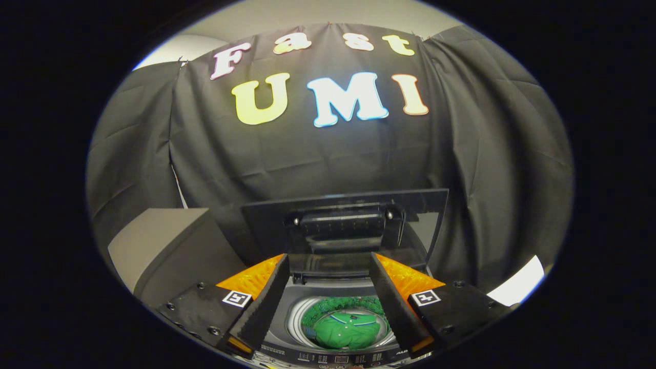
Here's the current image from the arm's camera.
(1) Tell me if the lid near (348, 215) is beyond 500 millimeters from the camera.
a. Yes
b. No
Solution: b
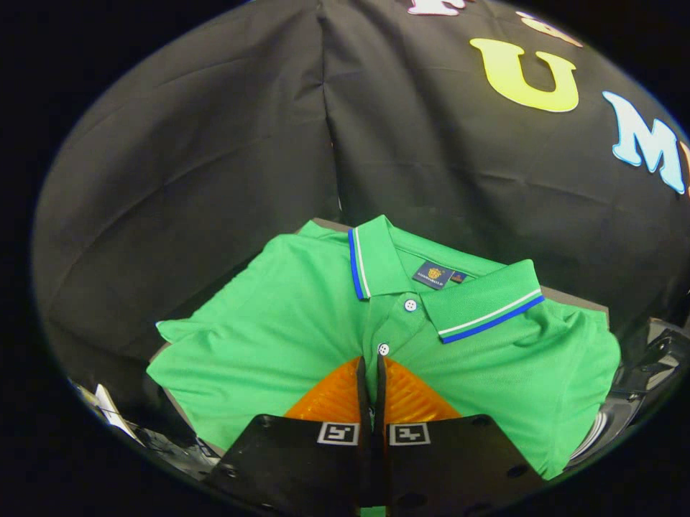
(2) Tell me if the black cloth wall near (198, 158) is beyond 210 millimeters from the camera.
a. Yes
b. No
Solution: a
